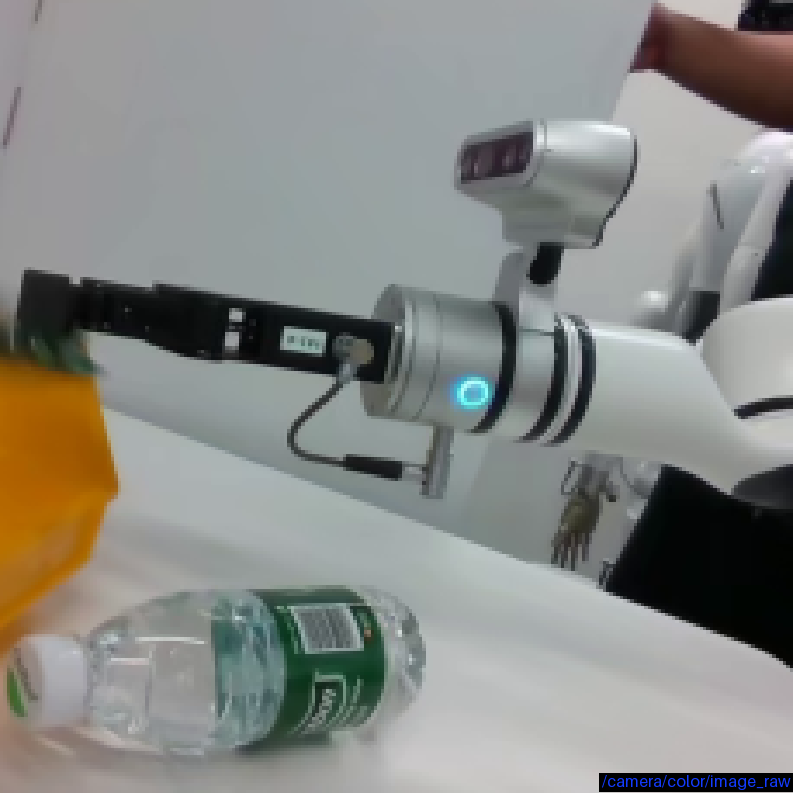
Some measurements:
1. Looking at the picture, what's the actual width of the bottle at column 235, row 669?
6.2 cm
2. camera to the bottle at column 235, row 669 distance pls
44.0 cm
